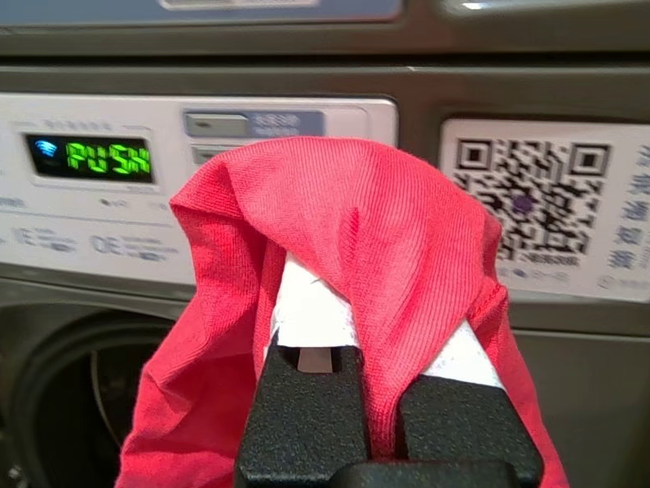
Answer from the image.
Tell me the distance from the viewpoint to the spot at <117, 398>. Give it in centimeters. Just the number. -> 62.9
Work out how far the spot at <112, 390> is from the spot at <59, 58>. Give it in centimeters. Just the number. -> 47.2
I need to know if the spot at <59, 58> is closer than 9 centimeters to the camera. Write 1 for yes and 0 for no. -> 0
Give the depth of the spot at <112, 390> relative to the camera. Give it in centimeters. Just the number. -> 61.3
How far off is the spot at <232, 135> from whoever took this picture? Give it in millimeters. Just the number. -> 233
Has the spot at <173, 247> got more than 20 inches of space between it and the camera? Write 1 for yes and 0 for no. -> 0
